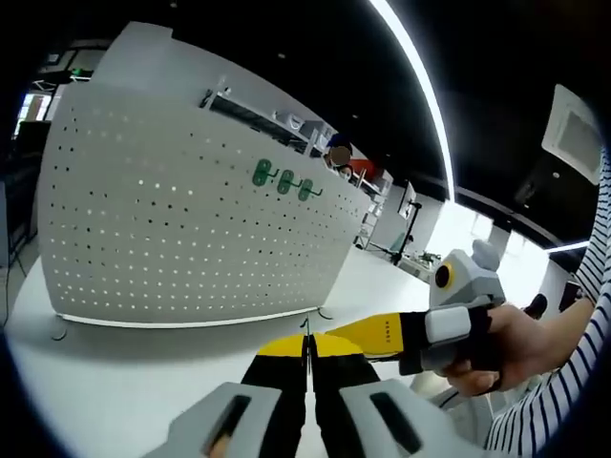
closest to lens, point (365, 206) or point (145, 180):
point (145, 180)
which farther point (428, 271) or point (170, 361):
point (428, 271)
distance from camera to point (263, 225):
355 millimeters
